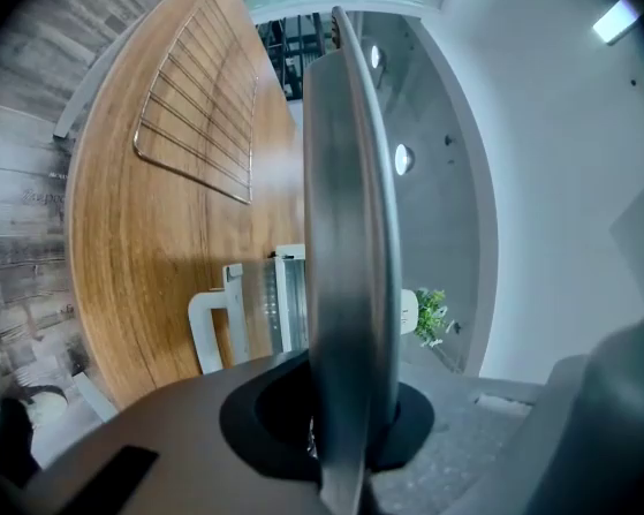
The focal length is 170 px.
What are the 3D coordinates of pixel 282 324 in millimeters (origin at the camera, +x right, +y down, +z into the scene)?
(-85, 145, 357)

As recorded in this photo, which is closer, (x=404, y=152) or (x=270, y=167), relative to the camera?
(x=270, y=167)

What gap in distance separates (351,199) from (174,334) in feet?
0.633

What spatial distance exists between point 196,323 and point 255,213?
0.230m

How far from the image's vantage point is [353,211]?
61 mm

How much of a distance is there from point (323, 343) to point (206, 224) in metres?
0.204

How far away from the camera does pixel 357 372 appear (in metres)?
0.060

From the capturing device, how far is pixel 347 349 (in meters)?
0.061

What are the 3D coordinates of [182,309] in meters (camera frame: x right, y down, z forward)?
(-0.142, 0.052, 0.145)

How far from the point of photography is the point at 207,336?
151mm

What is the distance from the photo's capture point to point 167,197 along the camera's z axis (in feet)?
0.428

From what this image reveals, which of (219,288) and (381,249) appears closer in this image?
(381,249)

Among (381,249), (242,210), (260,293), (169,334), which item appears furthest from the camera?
(260,293)

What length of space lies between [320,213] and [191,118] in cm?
22.5

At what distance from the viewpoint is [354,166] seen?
61mm

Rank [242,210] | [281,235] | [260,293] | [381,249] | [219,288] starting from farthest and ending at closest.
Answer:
1. [281,235]
2. [260,293]
3. [242,210]
4. [219,288]
5. [381,249]

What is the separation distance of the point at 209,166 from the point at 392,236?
23.9cm

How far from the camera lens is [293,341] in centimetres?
39.3

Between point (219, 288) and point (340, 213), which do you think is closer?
point (340, 213)

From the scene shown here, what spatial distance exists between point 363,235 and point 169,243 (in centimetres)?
17.7

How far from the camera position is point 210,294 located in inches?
5.68

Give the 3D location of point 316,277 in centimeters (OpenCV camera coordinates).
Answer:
(-0.2, 0.7, 6.4)

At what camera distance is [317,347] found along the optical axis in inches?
2.51
